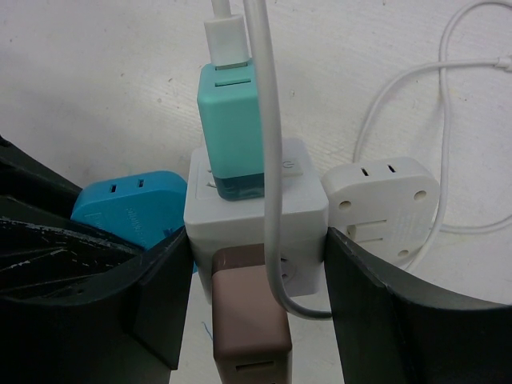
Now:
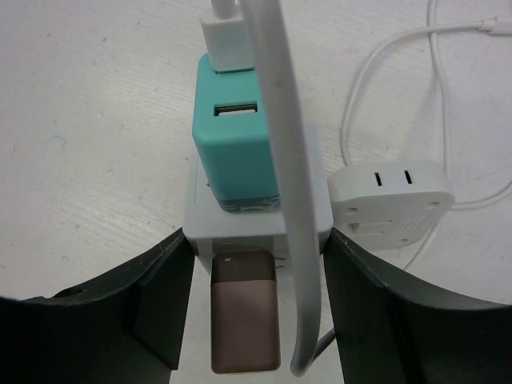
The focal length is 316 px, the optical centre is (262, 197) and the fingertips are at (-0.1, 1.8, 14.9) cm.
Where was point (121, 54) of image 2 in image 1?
[183, 93]
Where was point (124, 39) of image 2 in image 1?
[186, 80]
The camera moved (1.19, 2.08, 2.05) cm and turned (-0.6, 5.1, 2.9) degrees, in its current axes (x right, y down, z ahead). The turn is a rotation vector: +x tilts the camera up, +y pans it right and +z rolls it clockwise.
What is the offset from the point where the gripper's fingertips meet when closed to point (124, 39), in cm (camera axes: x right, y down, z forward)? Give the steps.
Match in image 1: (186, 80)
Lens distortion: small
With the camera's turn undone = (186, 80) rotated by (0.6, -5.1, -2.9) degrees = (149, 78)
Shift in y = 78 - 39 = 39 px
Pixels from centre = 78 - 197 = -119 px
Depth = (focal length · move down - pixels from centre · move ahead) / shift = (316 · 2.08 - (-119) · 2.05) / 39 = (657.28 - (-243.95)) / 39 = 901.23 / 39 = 23.1 cm
Right of the camera ≈ -10.2 cm
Down from the camera ≈ -11.7 cm
Offset = (right, down, depth) - fingertips = (-10.2, -11.7, 23.1) - (-0.1, 1.8, 14.9) = (-10.1, -13.5, 8.2) cm
Would the fingertips close on that exact spot? no
